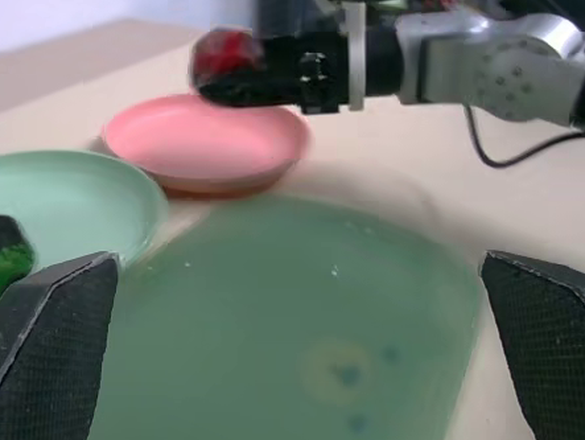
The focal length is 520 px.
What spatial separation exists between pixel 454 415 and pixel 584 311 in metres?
0.215

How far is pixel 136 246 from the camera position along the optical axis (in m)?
0.345

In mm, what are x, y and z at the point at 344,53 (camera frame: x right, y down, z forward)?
(34, -112, 355)

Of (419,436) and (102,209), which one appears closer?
(419,436)

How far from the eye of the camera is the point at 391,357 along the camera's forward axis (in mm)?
292

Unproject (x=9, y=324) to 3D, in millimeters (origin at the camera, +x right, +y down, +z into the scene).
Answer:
(-37, 14, 65)

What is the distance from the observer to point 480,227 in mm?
416

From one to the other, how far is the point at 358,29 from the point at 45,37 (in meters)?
0.642

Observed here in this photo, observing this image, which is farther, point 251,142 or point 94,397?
point 251,142

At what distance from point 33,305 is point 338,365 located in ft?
0.766

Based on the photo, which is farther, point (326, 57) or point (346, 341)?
point (326, 57)

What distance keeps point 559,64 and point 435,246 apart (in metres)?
0.141

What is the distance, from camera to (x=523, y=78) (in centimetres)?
33.8

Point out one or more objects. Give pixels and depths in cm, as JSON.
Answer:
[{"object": "pink plate", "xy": [206, 143], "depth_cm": 50.4}]

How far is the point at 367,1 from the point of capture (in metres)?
0.347

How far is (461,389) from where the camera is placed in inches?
11.01

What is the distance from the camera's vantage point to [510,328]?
0.306ft

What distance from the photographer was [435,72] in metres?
0.364
